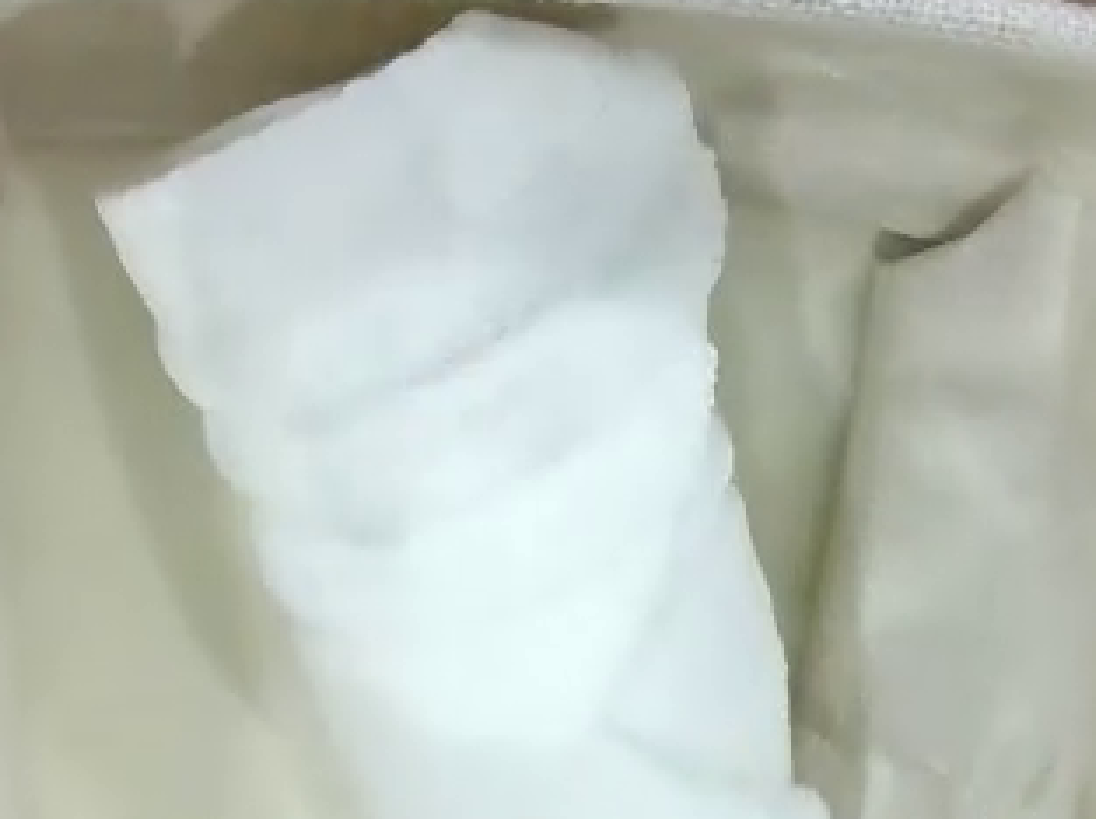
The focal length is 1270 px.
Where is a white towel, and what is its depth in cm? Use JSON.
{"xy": [523, 540], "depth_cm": 16.9}
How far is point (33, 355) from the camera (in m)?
0.21
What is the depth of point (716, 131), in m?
0.21
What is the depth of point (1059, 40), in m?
0.13
